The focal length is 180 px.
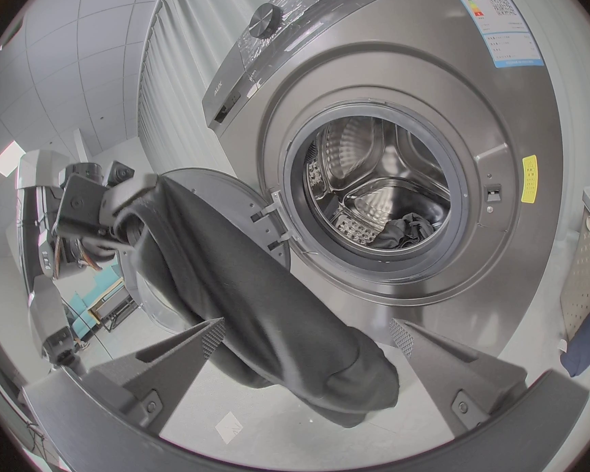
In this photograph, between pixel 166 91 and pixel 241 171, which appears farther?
pixel 166 91

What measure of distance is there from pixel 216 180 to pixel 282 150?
5.87 inches

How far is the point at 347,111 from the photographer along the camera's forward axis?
0.630 ft

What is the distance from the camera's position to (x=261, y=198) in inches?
15.27

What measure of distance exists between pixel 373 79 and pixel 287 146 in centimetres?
17.2

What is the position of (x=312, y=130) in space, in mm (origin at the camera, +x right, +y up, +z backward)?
(26, 159, -242)

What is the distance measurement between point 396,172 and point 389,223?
149 mm

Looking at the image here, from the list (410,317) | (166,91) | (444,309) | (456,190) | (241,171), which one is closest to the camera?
(456,190)

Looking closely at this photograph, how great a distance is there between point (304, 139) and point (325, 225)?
8.73 inches

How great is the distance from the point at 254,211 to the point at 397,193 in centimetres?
43.8

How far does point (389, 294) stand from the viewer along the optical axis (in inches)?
13.41

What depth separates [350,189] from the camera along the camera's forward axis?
582mm

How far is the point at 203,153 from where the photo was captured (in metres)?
1.41

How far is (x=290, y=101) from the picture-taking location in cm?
23.9

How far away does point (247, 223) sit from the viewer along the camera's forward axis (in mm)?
377

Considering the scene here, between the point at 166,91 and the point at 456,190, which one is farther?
the point at 166,91

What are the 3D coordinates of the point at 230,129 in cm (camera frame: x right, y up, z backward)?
(-14.6, 23.6, -34.7)

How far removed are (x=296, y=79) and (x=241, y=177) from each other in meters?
0.27

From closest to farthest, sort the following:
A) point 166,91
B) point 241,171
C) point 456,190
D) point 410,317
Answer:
point 456,190
point 410,317
point 241,171
point 166,91

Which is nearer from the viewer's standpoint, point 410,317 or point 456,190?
point 456,190

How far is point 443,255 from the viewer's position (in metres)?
0.21

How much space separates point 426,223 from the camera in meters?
0.43

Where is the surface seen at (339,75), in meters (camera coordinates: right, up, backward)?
(0.054, 0.207, -0.173)
